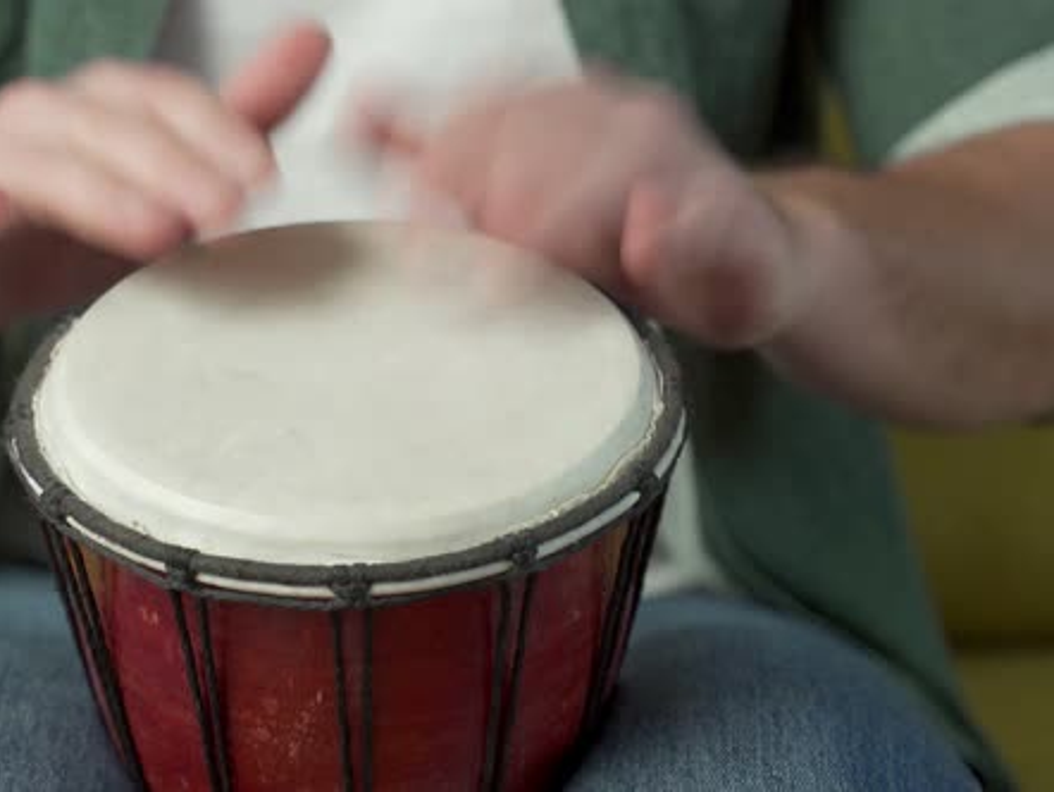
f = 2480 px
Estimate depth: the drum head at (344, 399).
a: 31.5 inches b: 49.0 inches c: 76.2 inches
a
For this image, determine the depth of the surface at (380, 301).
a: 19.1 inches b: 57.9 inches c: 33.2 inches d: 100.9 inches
c
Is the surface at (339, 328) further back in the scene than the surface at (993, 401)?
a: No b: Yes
a
